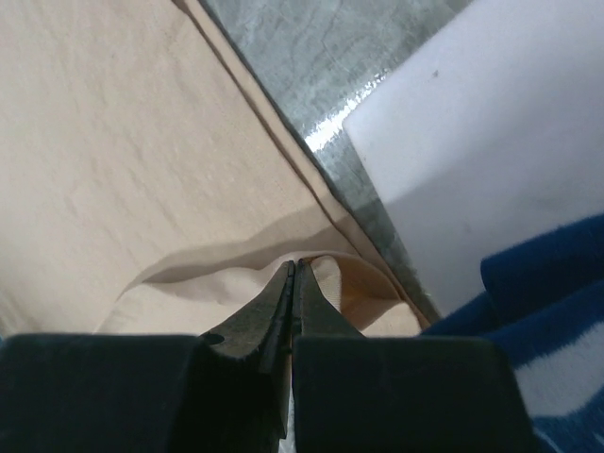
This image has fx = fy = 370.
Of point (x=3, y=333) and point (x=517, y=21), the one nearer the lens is point (x=517, y=21).
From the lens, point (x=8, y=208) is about 36.4 centimeters away.
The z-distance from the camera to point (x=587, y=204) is 8.3 centimeters.
